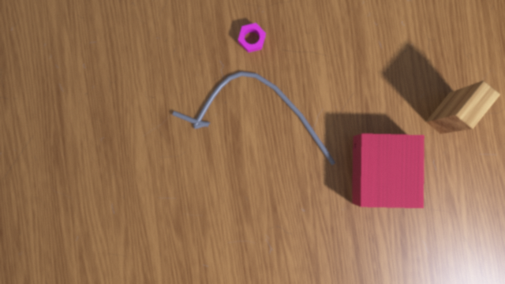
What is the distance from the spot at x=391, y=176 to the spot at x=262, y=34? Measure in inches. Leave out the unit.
7.7
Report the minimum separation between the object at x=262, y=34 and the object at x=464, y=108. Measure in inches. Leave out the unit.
7.5
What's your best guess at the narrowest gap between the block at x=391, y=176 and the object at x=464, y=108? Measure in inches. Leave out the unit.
0.9
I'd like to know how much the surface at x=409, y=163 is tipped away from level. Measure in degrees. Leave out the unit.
0
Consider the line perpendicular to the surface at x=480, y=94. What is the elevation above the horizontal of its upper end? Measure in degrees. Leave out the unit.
89
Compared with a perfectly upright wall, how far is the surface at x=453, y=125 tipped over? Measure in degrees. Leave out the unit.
0
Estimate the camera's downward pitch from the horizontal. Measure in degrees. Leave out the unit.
88
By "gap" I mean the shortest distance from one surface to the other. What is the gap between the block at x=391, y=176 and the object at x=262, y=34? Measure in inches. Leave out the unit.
5.3
